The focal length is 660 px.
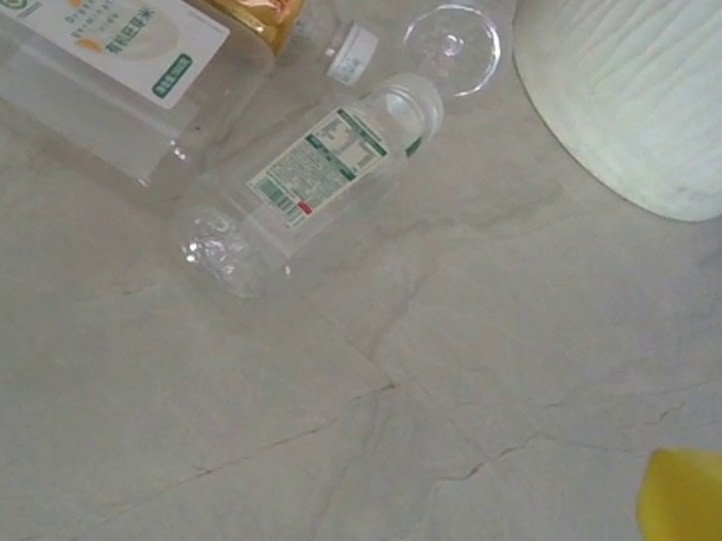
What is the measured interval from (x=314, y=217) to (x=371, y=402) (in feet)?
0.314

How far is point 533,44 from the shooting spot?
1.510 feet

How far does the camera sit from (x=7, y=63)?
0.253 metres

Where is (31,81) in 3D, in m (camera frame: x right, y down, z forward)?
(-0.136, -0.078, 0.256)

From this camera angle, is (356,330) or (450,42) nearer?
(356,330)

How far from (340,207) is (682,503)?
0.190 metres

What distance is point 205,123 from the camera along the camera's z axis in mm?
261

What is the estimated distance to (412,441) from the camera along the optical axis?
304 mm

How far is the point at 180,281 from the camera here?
284 mm

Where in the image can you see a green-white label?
(304, 177)

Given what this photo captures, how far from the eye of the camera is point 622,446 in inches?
14.26

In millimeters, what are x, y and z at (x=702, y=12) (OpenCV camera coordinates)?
(182, -138, 360)

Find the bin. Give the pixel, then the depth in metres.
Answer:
(716, 17), 0.357 metres

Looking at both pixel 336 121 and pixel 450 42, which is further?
pixel 450 42

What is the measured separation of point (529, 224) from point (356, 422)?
0.179 meters

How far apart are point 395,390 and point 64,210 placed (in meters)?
0.169

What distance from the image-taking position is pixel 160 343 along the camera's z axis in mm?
268

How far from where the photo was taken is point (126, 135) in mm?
262

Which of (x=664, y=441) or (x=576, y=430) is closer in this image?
(x=576, y=430)
